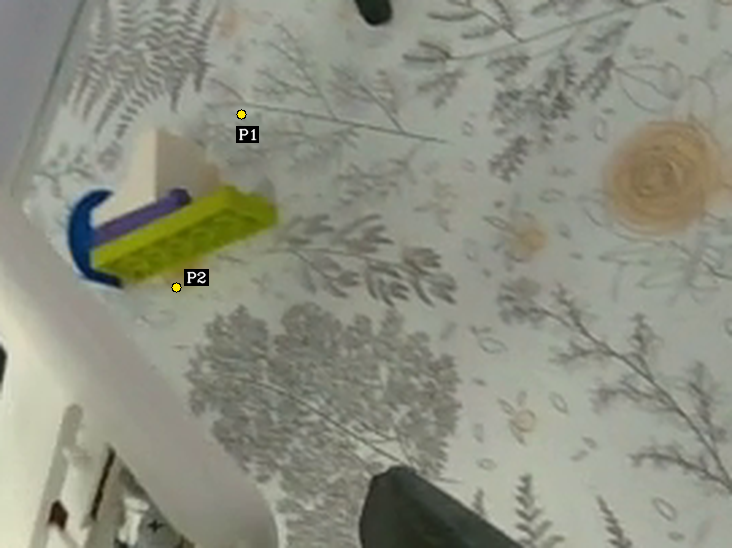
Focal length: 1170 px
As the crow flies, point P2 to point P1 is 9 centimeters.
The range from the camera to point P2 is 56 centimeters.
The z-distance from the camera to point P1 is 56 centimeters.
